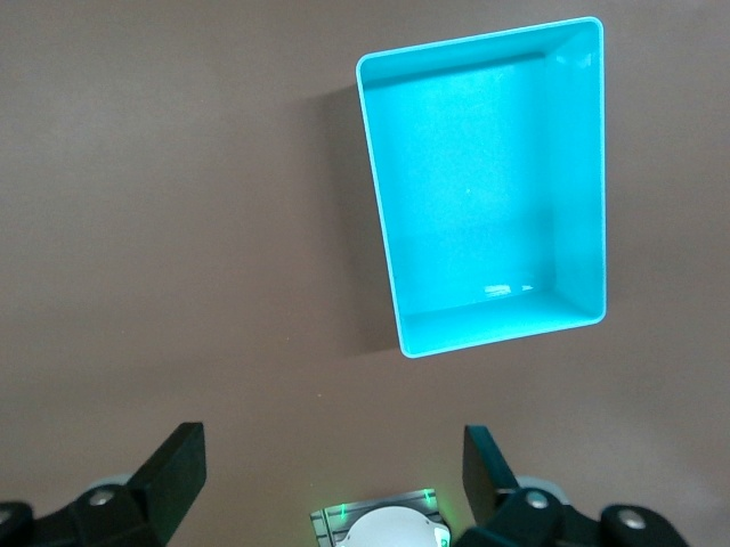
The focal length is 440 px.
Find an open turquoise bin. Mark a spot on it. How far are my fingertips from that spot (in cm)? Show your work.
Where the fingertips would meet: at (338, 435), depth ~ 16.4 cm
Open turquoise bin: at (491, 184), depth ~ 55.1 cm
Forward = object depth - fingertip depth = 55.1 - 16.4 = 38.7 cm
Right of the fingertips ~ 16.5 cm
Down from the fingertips ~ -17.4 cm
Straight-line distance = sqrt(forward**2 + right**2 + down**2) = sqrt(38.7**2 + 16.5**2 + (-17.4)**2) = 45.5 cm
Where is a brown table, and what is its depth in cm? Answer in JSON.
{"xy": [171, 228], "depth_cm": 54.2}
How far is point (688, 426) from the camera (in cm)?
66.5
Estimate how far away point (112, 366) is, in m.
0.584
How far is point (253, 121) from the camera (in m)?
0.516
